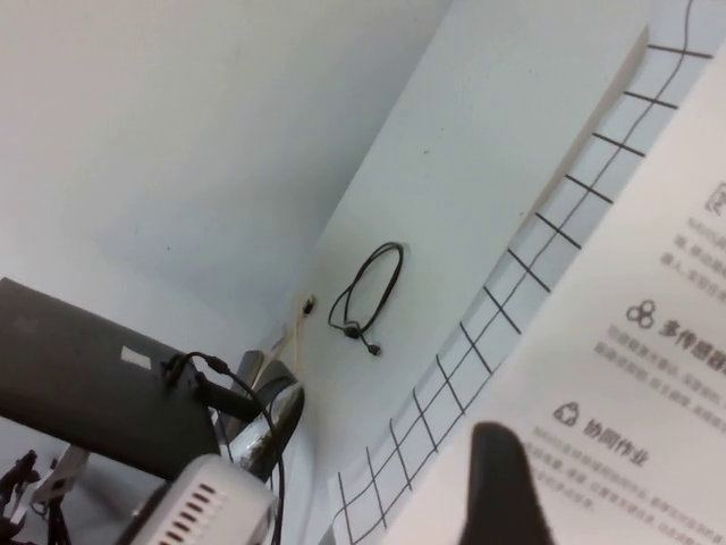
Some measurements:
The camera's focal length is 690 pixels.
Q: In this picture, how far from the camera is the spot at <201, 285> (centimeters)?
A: 161.1 cm
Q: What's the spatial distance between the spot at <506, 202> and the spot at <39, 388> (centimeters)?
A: 53.4 cm
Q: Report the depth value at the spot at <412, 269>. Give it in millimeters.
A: 825 mm
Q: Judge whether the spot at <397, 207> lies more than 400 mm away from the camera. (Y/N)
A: Y
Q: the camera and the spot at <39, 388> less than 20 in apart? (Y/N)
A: N
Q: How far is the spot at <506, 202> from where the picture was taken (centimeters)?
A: 69.5 cm
